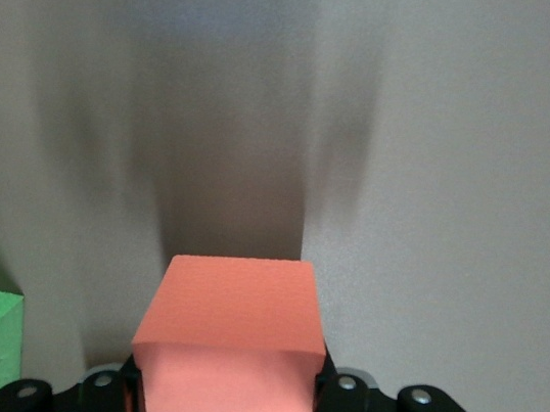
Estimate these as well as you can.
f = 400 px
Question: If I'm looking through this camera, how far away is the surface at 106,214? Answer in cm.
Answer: 18.5 centimeters.

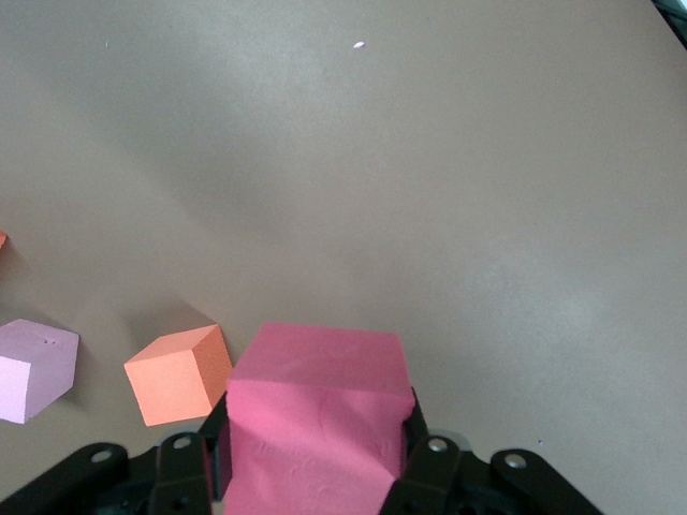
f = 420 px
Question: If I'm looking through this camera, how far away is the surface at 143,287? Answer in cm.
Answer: 38.9 centimeters.

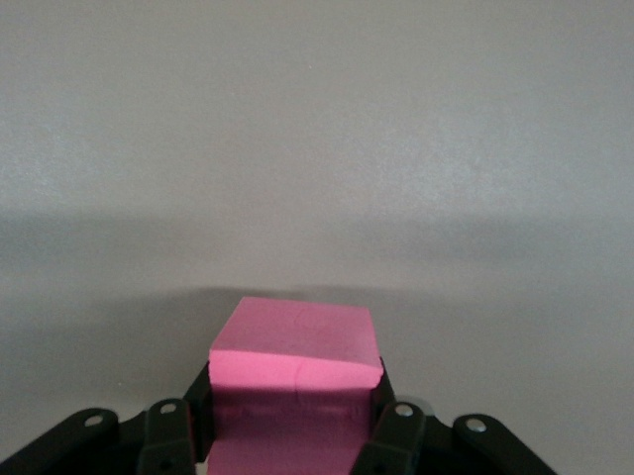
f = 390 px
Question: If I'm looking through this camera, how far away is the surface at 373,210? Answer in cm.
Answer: 24.7 centimeters.

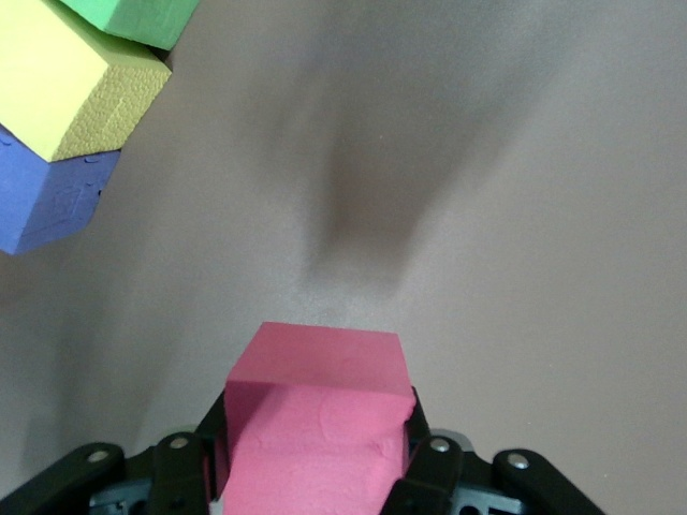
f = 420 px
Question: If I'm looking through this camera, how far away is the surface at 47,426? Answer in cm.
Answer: 34.1 centimeters.

